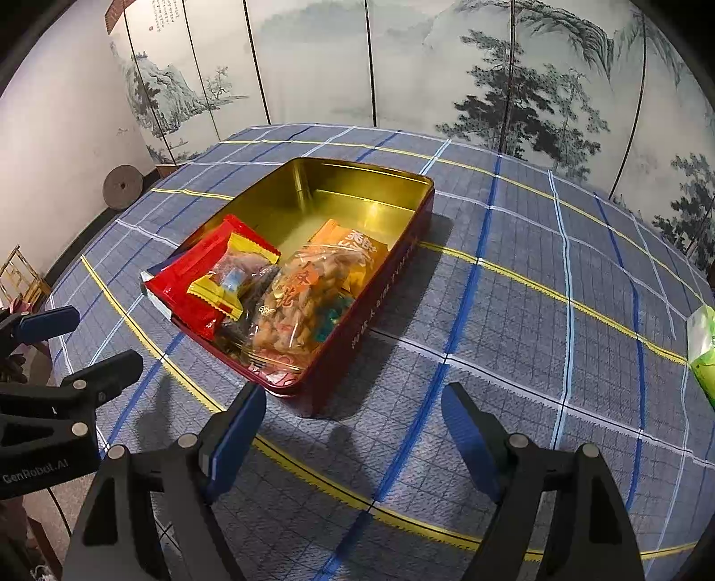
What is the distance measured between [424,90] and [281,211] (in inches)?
31.98

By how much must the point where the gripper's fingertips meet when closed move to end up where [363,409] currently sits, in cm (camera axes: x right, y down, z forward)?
(0.6, 2.7, 3.7)

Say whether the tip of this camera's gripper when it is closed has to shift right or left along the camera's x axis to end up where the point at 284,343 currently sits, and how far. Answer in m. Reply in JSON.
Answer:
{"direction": "left", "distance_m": 0.039}

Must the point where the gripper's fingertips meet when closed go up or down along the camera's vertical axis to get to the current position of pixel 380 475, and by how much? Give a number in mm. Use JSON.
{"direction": "down", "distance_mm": 61}

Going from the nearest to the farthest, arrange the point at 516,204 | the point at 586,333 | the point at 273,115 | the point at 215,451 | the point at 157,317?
1. the point at 215,451
2. the point at 586,333
3. the point at 157,317
4. the point at 516,204
5. the point at 273,115

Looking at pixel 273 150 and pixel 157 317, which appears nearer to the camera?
pixel 157 317

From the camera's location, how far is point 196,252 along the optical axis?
0.576 ft

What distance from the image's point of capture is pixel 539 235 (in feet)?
0.836

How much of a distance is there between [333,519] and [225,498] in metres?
0.071

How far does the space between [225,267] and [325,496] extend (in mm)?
155

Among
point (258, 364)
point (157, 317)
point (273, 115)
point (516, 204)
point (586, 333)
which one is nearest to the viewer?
point (258, 364)

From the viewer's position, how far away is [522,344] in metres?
0.182

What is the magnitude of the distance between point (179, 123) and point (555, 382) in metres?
2.012

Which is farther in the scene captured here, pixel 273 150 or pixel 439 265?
pixel 273 150

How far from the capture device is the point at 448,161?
371mm

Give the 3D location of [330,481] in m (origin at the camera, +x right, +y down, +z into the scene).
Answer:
(-0.013, 0.102, 0.139)

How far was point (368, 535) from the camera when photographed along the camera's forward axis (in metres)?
0.117

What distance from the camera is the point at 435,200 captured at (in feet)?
0.982

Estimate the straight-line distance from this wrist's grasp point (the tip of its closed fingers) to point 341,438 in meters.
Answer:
0.051

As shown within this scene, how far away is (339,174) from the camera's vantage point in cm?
28.9

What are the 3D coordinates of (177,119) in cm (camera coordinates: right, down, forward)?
(-109.8, -118.5, 114.6)

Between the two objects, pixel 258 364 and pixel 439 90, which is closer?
pixel 258 364

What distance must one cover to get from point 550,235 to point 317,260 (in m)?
0.273

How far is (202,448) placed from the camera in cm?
6.8

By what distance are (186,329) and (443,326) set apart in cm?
18.2

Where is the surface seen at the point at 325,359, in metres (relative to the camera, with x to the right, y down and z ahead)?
(-0.014, 0.027, 0.143)

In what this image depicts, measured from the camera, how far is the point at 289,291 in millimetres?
163
